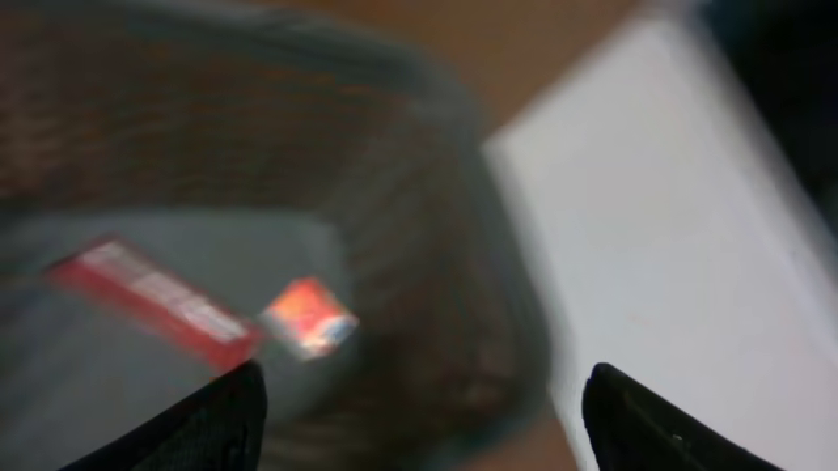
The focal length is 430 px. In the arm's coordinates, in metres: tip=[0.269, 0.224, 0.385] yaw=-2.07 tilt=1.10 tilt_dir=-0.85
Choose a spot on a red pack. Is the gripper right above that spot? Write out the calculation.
Red pack: at (151, 298)
Spot straight below the gripper: (174, 454)
Offset right in the picture ≈ -0.055 m
Offset up in the picture ≈ 0.126 m
Picture right, in the arm's axes = (cos(yaw), sin(yaw)) = (cos(-2.07), sin(-2.07)) = (-0.479, -0.878)
Picture up, in the arm's axes = (-sin(yaw), cos(yaw)) = (0.878, -0.479)
Move = offset right * picture right + offset up * picture up = -0.055 * (-0.479, -0.878) + 0.126 * (0.878, -0.479) = (0.137, -0.012) m
Goal = tip + move = (0.269, 0.224) + (0.137, -0.012) = (0.406, 0.212) m
Distance to move = sqrt(0.137^2 + (-0.012)^2) = 0.138 m
Lined up (within 0.02 m)? 0.138 >= 0.02, so no
